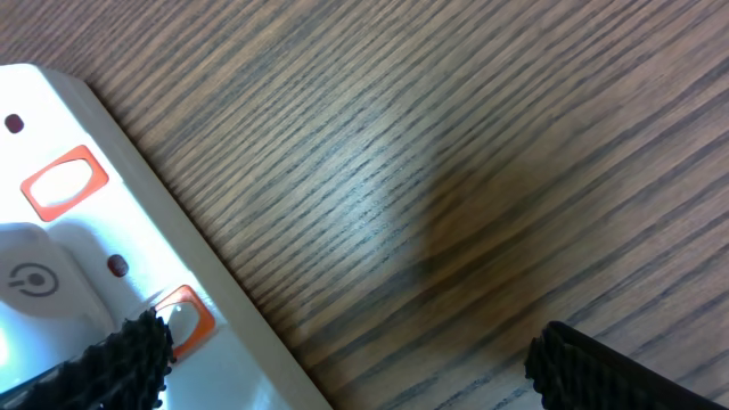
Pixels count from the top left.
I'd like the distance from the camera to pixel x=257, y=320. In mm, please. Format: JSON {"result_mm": 118}
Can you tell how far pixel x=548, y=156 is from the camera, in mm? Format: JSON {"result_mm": 108}
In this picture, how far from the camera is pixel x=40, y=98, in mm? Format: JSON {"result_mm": 111}
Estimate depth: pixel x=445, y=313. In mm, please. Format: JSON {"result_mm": 114}
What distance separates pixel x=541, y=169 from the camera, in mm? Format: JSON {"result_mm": 109}
